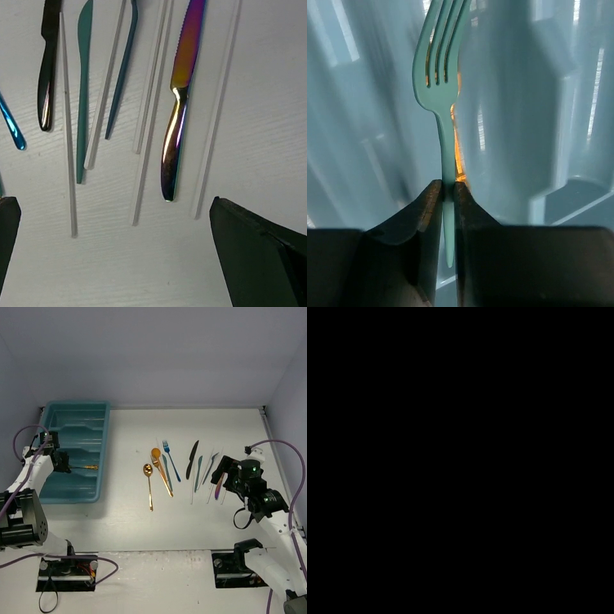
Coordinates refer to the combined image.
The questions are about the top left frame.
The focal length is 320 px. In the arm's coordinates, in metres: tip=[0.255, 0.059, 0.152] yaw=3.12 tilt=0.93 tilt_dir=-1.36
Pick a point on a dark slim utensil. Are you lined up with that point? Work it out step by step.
Dark slim utensil: at (127, 54)
Going straight down, the gripper lands at: (163, 188)
Offset right in the image: about -0.034 m
Offset up in the image: about 0.127 m
Image right, in the arm's axes = (cos(yaw), sin(yaw)) = (cos(3.12), sin(3.12)) = (-1.000, 0.022)
Image up, in the arm's axes = (-sin(yaw), cos(yaw)) = (-0.022, -1.000)
Move = offset right * image right + offset up * image up = -0.034 * (-1.000, 0.022) + 0.127 * (-0.022, -1.000) = (0.031, -0.128) m
Target = tip + move = (0.255, 0.059) + (0.031, -0.128) = (0.286, -0.069) m
Distance to move = sqrt(0.031^2 + (-0.128)^2) = 0.132 m
Lined up (within 0.02 m)? 0.132 >= 0.02, so no
